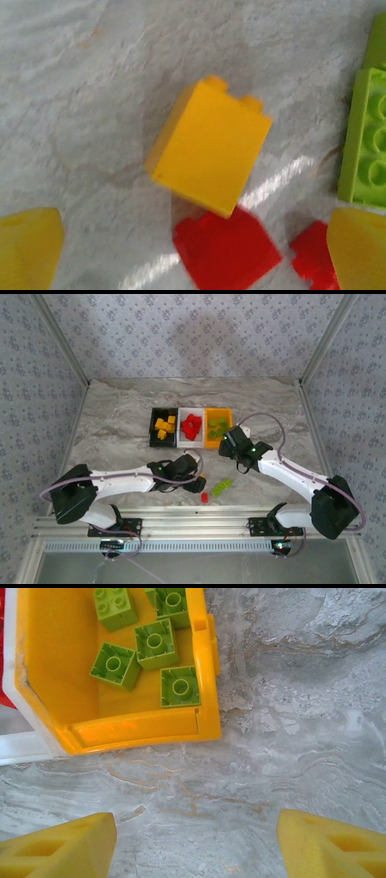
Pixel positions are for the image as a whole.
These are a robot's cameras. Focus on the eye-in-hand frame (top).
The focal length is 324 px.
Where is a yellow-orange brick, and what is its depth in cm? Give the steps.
Pixel: (210, 146)
Edges: (183, 197), (234, 97)
Apparent span = sqrt((234 - 183)^2 + (197 - 97)^2) = 112 px
Actual span ≈ 3.9 cm
Depth = focal length * actual span / apparent span = 324 * 3.9 / 112 = 11.3 cm
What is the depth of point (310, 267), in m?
0.14
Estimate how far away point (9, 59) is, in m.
0.13
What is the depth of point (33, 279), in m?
0.08
